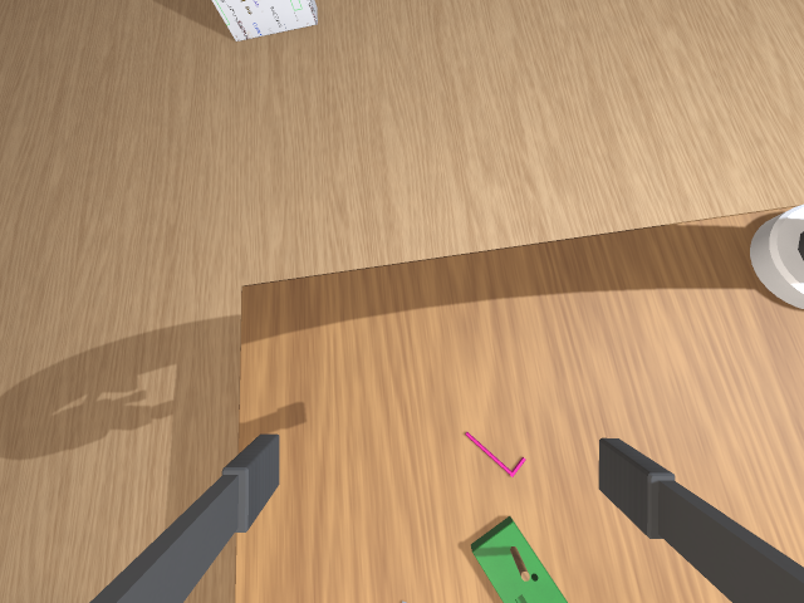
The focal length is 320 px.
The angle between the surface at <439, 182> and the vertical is 90°.
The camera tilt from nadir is 16°.
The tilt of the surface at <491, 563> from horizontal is 0°.
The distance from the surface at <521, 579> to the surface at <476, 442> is 93 millimeters.
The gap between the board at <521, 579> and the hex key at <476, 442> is 27 millimeters.
